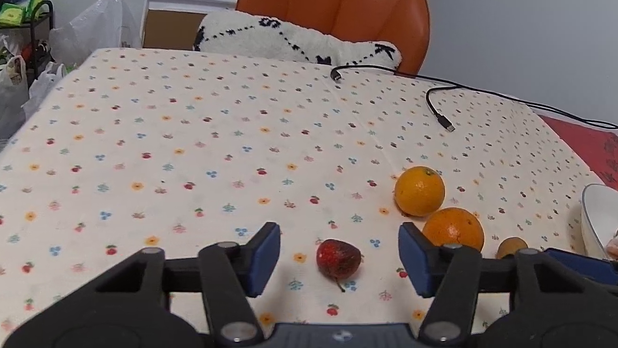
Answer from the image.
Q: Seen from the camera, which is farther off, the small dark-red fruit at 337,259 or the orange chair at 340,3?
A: orange chair
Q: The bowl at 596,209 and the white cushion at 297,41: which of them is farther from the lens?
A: white cushion
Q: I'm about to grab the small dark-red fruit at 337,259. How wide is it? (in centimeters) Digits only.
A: 2.8
